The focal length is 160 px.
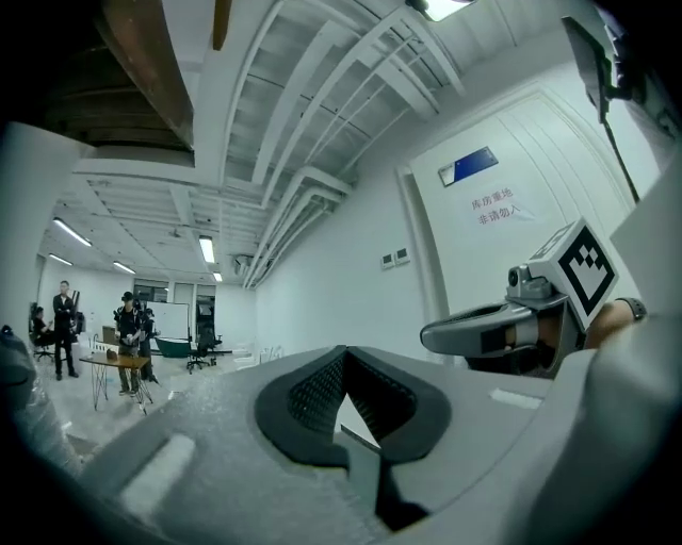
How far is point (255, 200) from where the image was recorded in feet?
4.650

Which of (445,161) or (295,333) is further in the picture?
(295,333)

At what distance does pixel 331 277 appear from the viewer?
4.836ft

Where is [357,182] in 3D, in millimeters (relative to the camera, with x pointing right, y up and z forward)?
(128, 761, 1302)

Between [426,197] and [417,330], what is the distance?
2.279 feet

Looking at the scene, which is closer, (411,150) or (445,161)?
(445,161)

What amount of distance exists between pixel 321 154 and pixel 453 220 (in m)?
1.262

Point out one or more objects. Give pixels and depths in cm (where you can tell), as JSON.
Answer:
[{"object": "blue sign", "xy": [470, 165], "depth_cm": 55.2}, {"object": "white door", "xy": [510, 137]}]

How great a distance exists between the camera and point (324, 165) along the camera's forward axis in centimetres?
139.7

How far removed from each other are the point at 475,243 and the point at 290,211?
1.588 m

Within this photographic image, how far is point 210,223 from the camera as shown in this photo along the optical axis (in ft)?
6.620

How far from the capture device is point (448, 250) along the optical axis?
0.640 metres

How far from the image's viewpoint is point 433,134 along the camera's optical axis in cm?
73.5

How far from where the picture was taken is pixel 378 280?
1.031 meters

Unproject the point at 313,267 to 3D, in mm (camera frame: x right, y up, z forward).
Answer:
(-322, 20, 1767)

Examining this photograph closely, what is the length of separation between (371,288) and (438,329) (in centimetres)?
95.5

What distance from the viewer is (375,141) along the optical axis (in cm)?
116.0
